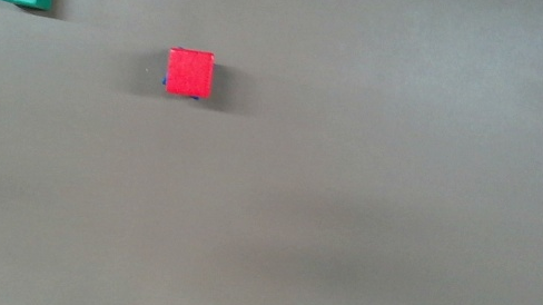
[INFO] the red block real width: 5.0 cm.
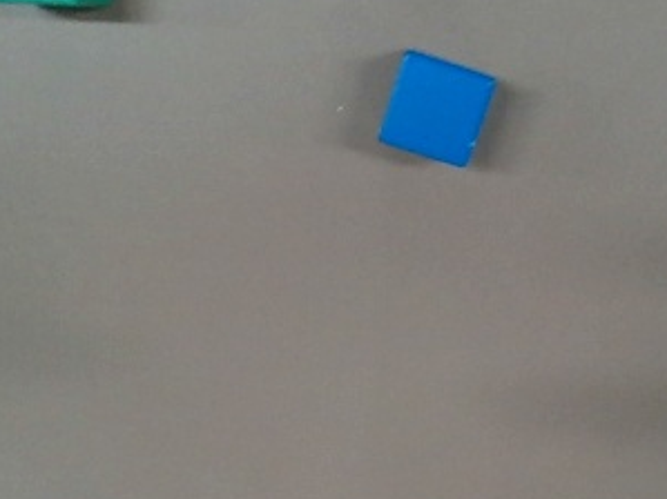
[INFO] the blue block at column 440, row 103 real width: 5.0 cm.
